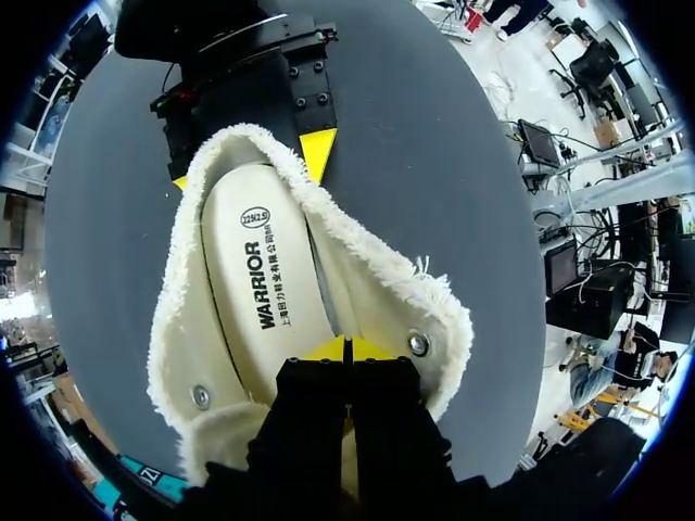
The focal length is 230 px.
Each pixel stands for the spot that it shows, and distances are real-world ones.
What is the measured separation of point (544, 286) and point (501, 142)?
147mm

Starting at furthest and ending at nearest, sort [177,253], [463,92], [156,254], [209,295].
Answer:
[463,92], [156,254], [209,295], [177,253]

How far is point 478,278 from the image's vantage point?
158 mm

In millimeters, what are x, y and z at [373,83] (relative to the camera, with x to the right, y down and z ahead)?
(19, -142, 150)

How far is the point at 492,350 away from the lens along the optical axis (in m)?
0.160

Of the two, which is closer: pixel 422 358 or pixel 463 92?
pixel 422 358

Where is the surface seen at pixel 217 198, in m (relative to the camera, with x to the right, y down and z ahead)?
(-0.069, -0.030, 0.103)

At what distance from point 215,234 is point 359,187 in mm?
95

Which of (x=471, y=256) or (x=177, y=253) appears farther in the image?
(x=471, y=256)

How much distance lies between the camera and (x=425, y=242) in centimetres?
15.3

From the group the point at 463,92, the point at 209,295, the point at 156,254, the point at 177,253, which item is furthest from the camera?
the point at 463,92

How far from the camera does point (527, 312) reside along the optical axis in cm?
16.4

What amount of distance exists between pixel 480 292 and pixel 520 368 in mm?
114

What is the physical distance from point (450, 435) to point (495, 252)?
182 mm

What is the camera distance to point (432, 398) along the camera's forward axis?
73 millimetres

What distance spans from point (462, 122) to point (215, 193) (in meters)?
0.195

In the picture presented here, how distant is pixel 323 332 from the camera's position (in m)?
0.111

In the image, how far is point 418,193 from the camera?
0.153 metres

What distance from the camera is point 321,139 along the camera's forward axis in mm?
115

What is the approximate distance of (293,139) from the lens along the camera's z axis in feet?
0.473

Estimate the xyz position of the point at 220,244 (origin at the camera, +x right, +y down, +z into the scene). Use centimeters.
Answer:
(-6.4, -0.5, 10.2)

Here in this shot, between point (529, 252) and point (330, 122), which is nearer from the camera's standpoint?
point (330, 122)

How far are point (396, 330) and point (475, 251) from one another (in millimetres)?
109
